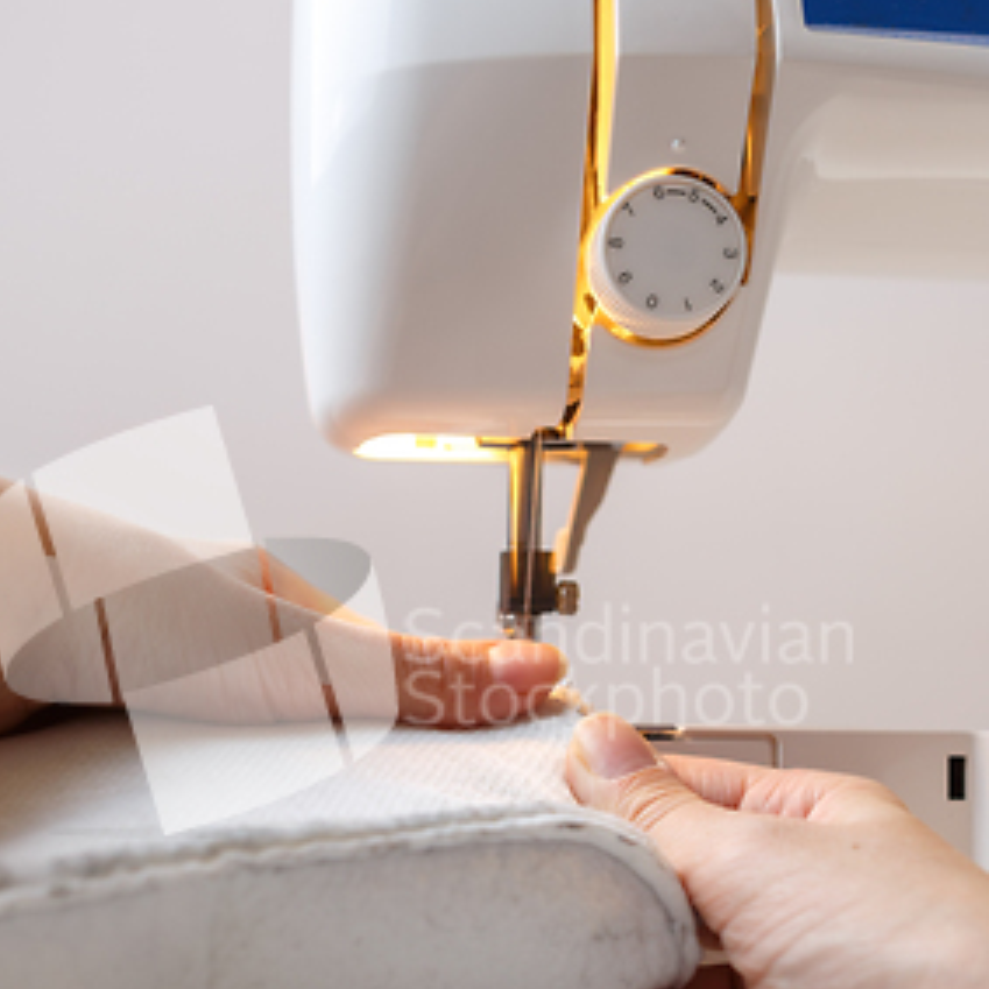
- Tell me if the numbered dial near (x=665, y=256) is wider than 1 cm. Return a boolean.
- true
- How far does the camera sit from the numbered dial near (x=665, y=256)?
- about 35.2 cm
